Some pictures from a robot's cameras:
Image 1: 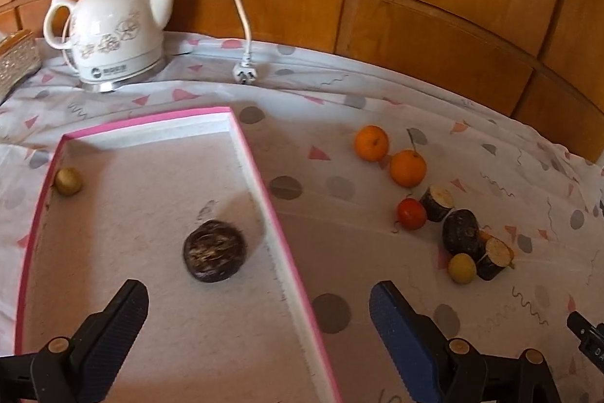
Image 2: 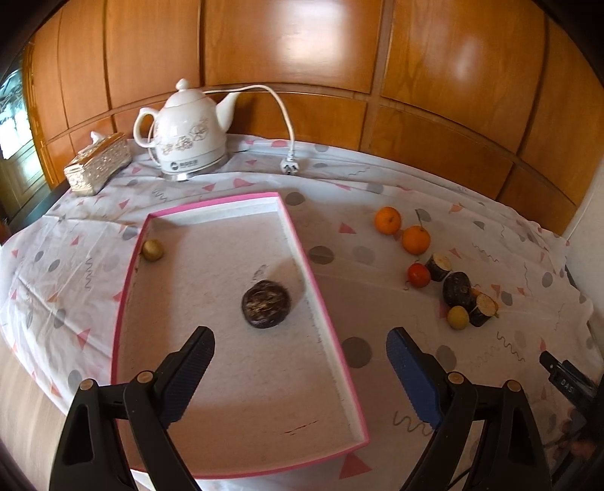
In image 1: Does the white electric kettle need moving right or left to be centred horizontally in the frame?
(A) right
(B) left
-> A
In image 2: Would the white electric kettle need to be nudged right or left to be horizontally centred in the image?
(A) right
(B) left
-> A
